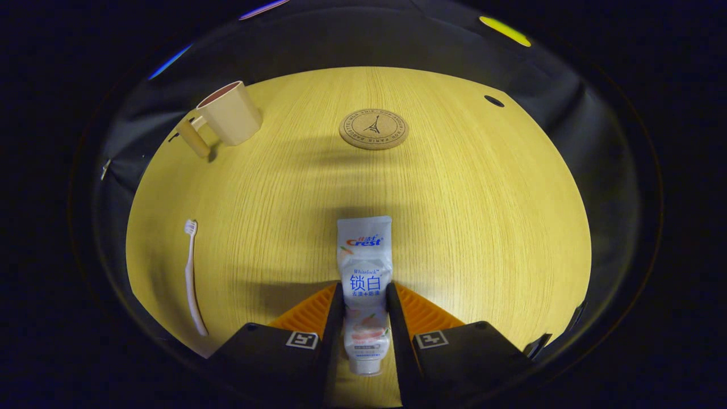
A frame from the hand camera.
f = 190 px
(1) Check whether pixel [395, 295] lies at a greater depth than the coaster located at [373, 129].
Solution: No
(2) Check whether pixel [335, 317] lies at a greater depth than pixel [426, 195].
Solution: No
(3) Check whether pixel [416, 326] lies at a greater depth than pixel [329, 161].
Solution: No
